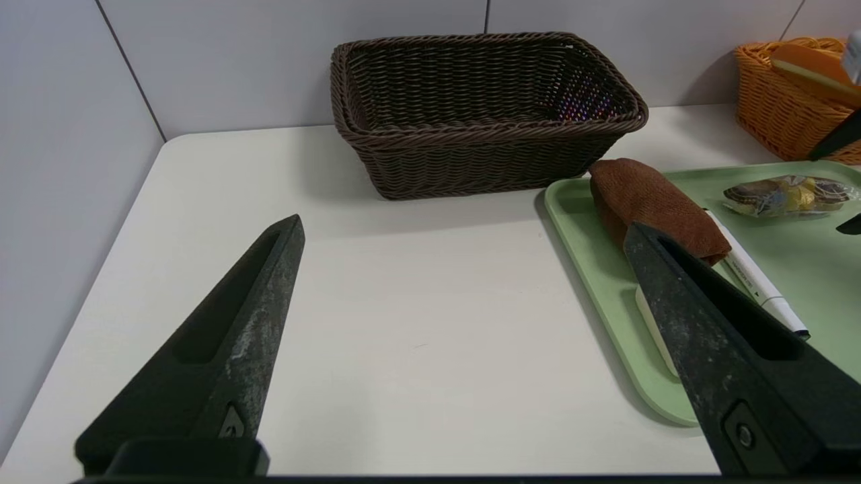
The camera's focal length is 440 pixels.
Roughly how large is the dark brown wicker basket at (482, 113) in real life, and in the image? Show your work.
Actual size ≈ 29.4 cm
Opposite edges: (335, 122), (643, 102)
Apparent size = sqrt((643 - 335)^2 + (122 - 102)^2) = 309 px
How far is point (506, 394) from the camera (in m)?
0.314
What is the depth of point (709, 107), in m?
0.618
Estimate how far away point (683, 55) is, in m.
0.565
